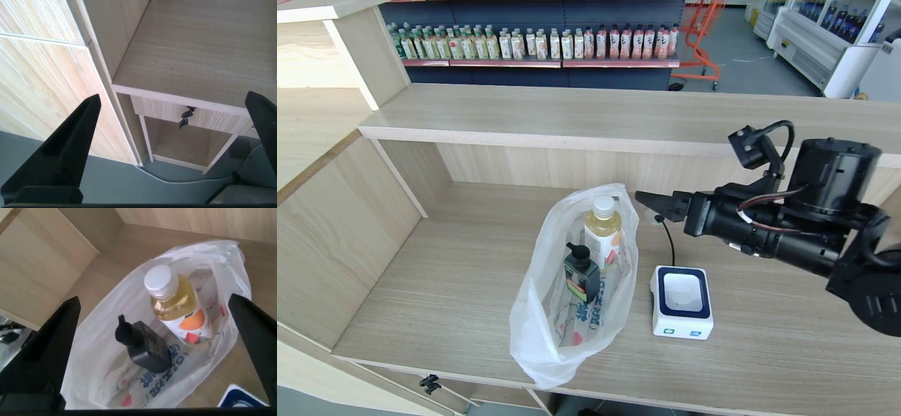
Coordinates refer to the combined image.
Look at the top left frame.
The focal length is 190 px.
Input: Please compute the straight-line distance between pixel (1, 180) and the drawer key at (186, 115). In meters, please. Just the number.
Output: 1.145
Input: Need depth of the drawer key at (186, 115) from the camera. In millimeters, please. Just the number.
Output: 415
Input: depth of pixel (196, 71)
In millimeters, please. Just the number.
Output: 407
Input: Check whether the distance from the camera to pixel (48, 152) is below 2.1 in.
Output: No
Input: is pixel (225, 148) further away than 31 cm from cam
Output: Yes
